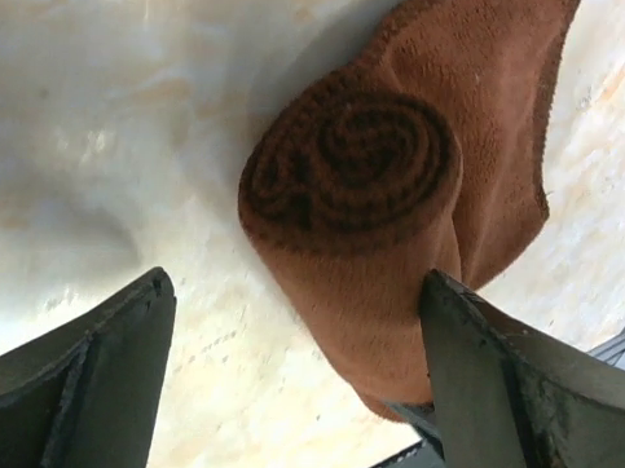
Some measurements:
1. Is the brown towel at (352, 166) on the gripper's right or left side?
right
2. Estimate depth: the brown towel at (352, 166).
~14.3 cm
